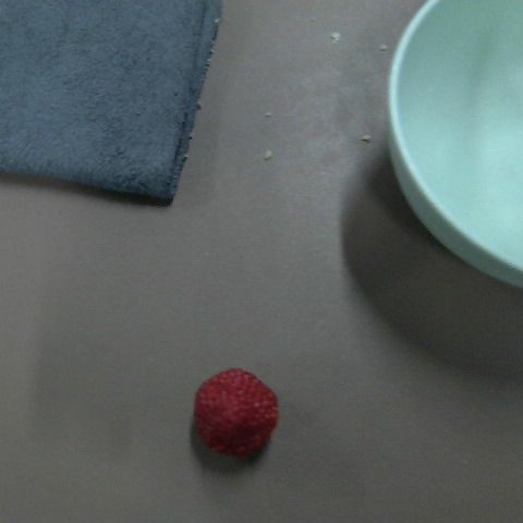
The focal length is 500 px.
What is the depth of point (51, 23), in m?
0.260
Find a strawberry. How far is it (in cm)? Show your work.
Pixel: (235, 408)
Edge pixels: (215, 450), (253, 374)
Size in the image = sqrt((253 - 215)^2 + (450 - 374)^2) = 85 px
Physical size ≈ 3.1 cm
Distance = focal length * physical size / size in the image = 500 * 3.1 / 85 = 18.2 cm
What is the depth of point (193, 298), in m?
0.223
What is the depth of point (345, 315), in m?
0.215
